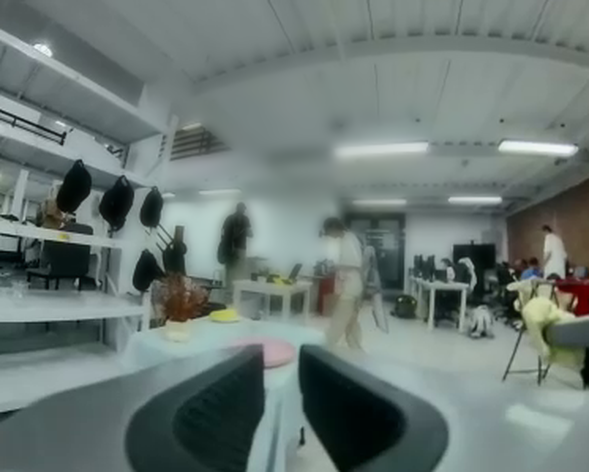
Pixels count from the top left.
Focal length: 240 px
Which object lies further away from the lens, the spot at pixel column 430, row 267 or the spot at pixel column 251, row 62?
the spot at pixel column 430, row 267
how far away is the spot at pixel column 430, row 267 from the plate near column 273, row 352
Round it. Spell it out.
four hundred thirty-two centimetres
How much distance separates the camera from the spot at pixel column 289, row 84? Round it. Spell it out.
two hundred fifty-one centimetres
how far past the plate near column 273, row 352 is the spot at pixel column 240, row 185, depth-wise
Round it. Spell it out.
four hundred ninety-three centimetres
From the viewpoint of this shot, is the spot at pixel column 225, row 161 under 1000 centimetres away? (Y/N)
Y
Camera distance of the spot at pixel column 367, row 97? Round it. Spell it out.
two hundred sixty-five centimetres
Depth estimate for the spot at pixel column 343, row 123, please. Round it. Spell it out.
three hundred thirty centimetres
